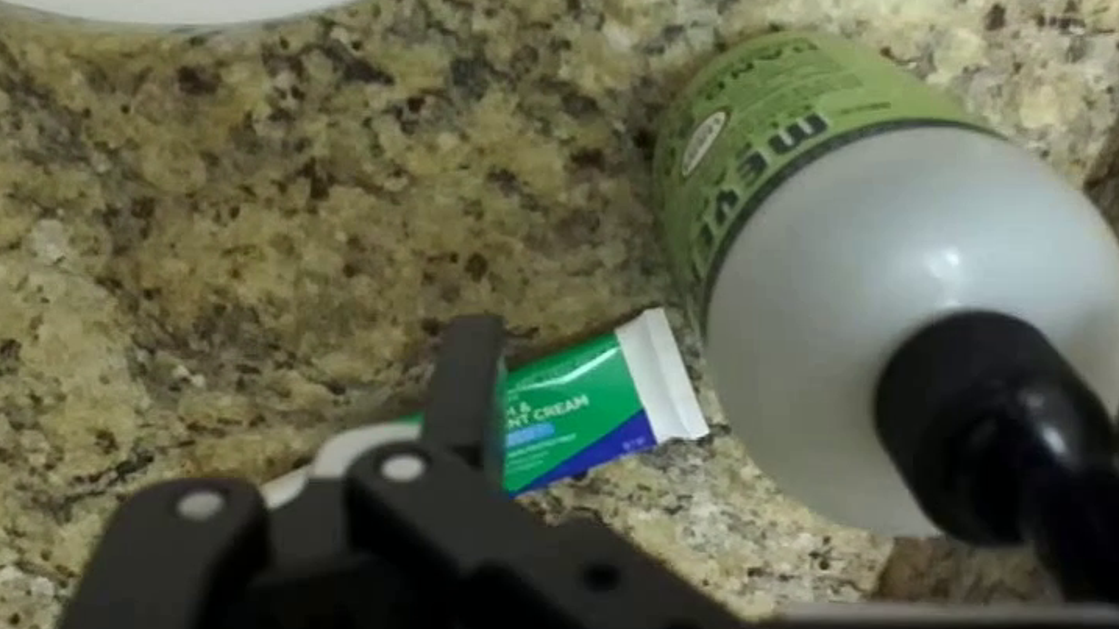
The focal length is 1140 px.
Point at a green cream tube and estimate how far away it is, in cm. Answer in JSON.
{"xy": [598, 400], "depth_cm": 29.0}
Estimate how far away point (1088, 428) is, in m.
0.139
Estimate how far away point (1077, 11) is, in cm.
27.8
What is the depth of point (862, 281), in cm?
16.5
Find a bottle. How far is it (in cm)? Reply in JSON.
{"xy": [882, 236], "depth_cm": 16.6}
